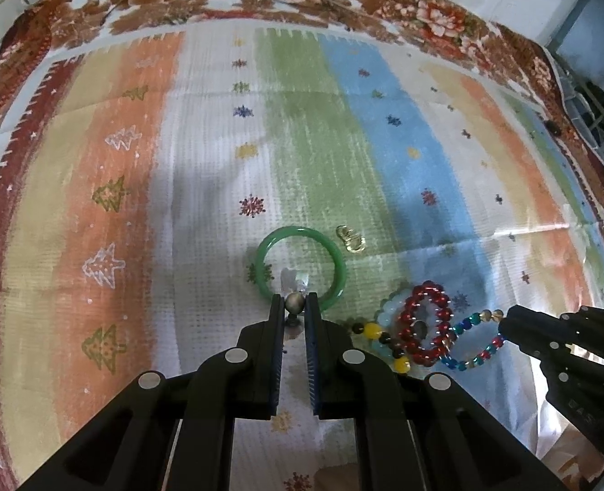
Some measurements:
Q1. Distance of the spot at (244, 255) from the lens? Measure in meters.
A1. 0.219 metres

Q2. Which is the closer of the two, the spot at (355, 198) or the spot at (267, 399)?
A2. the spot at (267, 399)

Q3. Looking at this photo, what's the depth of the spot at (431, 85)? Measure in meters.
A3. 0.404 metres

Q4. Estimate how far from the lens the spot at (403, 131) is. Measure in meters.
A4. 0.321 metres

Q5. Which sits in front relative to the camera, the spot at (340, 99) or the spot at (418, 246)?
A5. the spot at (418, 246)

